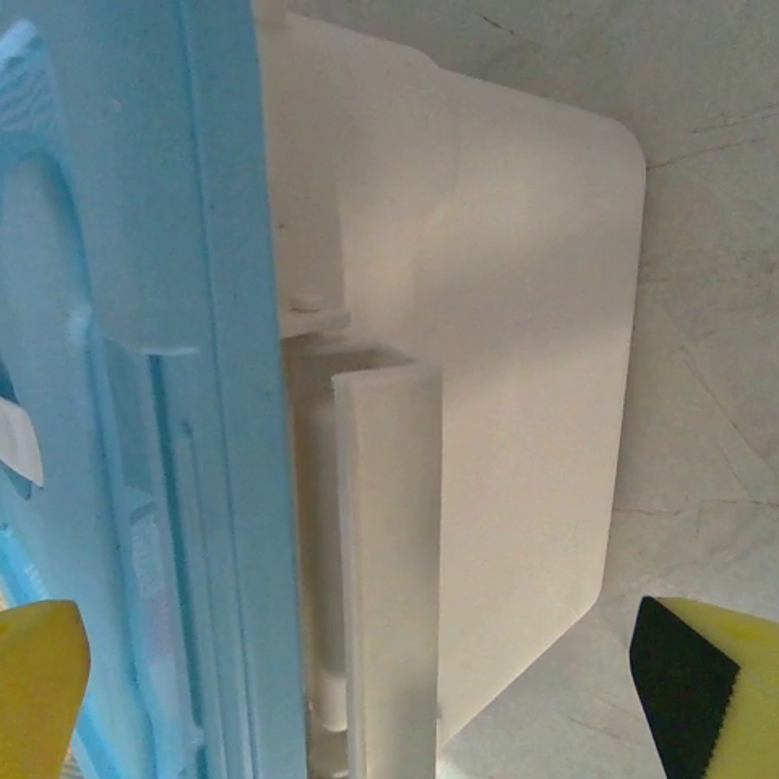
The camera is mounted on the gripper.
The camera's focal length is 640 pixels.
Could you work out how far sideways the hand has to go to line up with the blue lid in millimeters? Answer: left by 40
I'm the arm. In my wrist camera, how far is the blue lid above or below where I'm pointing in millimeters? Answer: up by 65
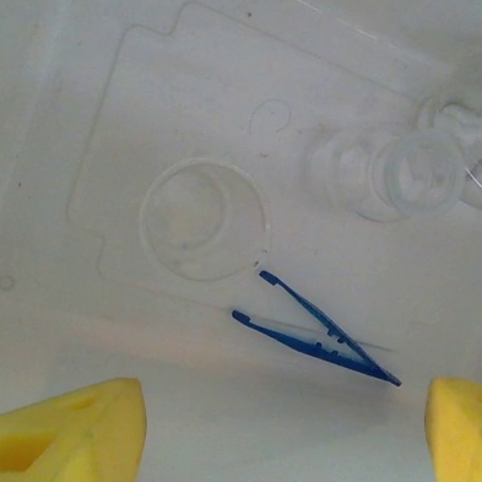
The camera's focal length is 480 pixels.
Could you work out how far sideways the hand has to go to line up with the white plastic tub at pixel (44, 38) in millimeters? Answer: left by 103
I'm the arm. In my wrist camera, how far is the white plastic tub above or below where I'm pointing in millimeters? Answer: up by 53
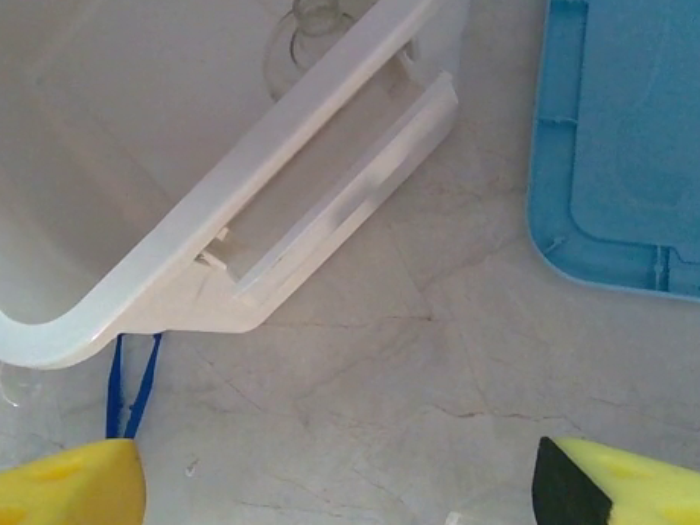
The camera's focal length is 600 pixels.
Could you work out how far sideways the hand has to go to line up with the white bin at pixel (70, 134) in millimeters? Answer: left by 183
